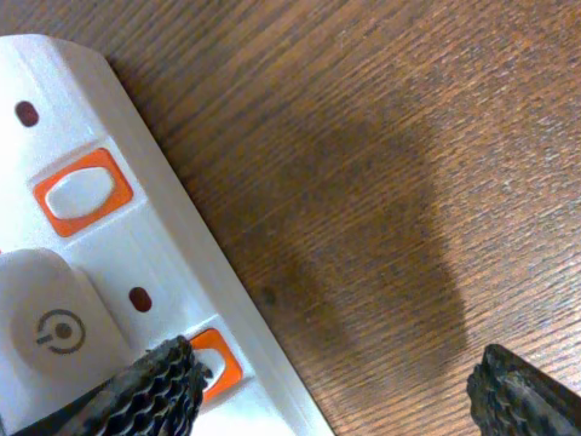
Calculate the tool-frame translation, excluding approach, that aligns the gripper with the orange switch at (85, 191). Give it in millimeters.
63 millimeters to the left; 36 millimeters up.
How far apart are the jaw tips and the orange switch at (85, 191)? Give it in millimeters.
75 millimeters.
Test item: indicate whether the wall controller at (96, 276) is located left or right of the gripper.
Left.
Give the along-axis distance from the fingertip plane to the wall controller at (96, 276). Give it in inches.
0.4 inches.
